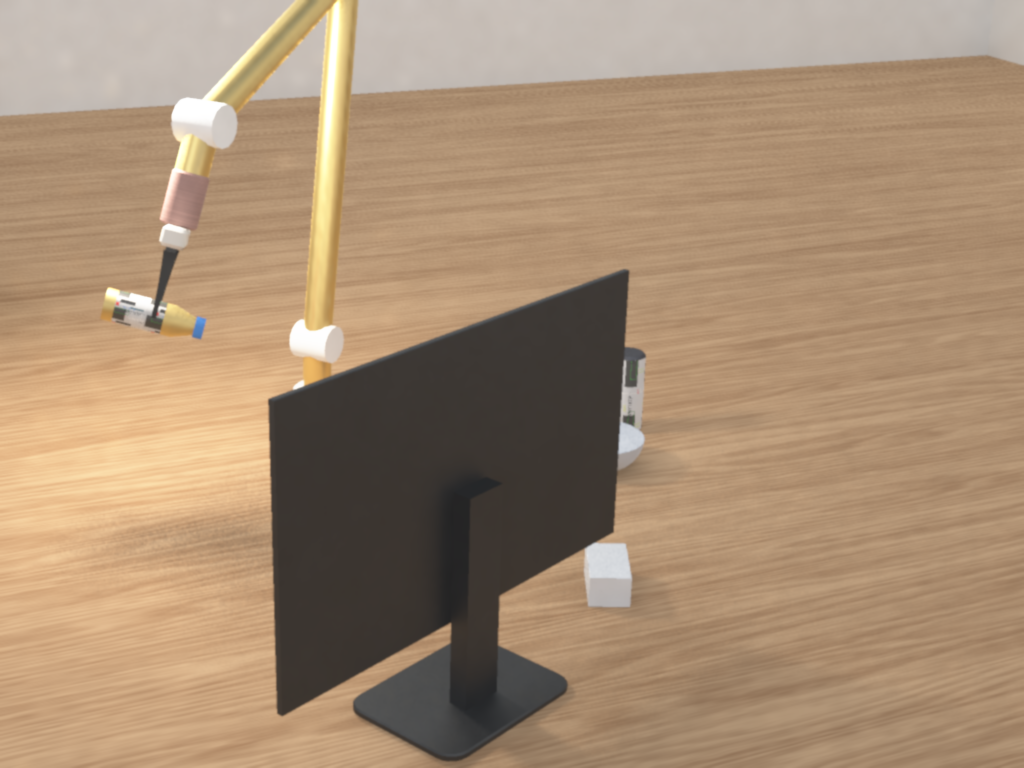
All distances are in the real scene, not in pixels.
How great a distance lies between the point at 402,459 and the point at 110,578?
2.093 feet

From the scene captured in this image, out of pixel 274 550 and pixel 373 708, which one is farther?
pixel 373 708

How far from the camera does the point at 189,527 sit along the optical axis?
229.9 centimetres

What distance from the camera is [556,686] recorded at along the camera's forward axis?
6.321 feet

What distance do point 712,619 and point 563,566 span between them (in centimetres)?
23.1

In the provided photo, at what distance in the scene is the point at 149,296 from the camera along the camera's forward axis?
3.210 meters

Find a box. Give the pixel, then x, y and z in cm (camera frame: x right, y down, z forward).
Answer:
[607,575], at (12.4, 24.8, 211.3)

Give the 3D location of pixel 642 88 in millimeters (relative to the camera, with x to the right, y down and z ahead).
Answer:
(419, -948, 5231)

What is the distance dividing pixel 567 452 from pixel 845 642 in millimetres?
447

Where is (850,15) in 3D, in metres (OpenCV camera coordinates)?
(1.177, -1.282, 5.670)

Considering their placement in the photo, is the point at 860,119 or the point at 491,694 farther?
the point at 860,119

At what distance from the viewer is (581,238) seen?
3.665 m

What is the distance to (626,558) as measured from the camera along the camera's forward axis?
2.158 metres

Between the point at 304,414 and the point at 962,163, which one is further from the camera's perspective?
the point at 962,163

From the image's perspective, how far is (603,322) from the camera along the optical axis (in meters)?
1.929

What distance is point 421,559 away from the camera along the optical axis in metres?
1.777

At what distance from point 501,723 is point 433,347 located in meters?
0.456

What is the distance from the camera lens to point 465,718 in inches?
73.18
